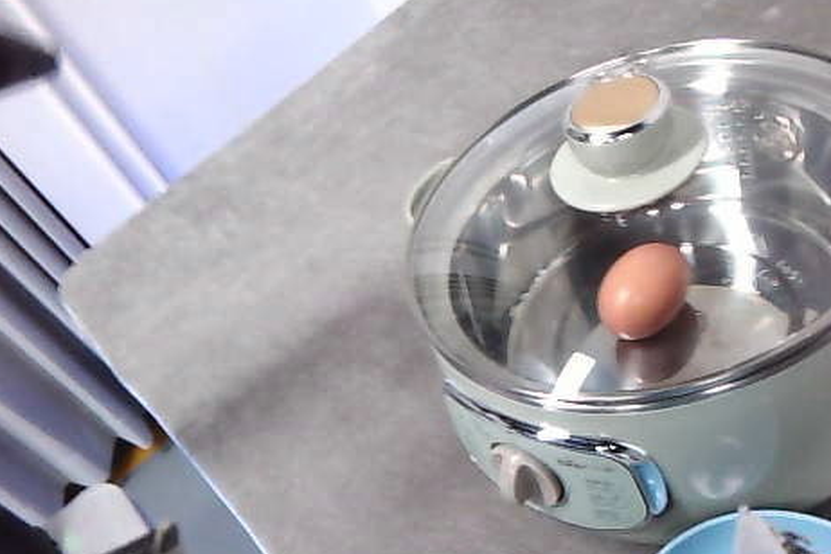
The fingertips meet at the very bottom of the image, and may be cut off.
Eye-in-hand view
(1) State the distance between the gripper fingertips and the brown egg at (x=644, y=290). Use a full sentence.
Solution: The gap from the gripper tips to the brown egg at (x=644, y=290) is around 31.2 centimeters.
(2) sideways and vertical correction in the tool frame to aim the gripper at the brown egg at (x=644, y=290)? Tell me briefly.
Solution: Move the gripper 9.1 centimeters right and 3.2 centimeters down.
